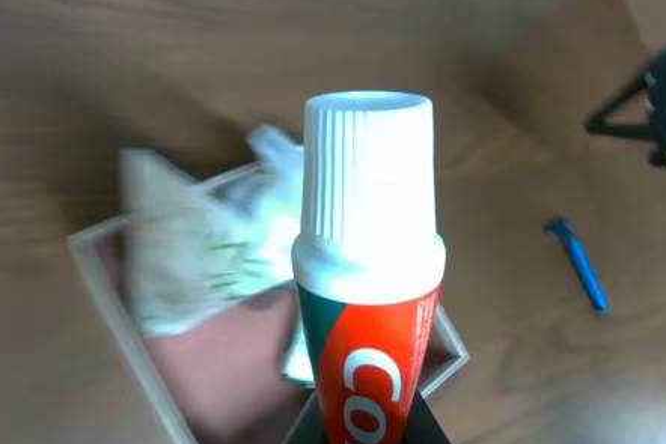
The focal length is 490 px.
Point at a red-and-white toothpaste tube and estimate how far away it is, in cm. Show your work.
Position in the image: (369, 247)
Opposite edges: (300, 300), (436, 300)
Apparent size = 436 - 300 = 136 px
True size ~ 1.7 cm
Depth = focal length * true size / apparent size = 490 * 1.7 / 136 = 6.1 cm
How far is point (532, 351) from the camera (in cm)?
50.2
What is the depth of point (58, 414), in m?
0.313
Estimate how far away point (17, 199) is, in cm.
34.0
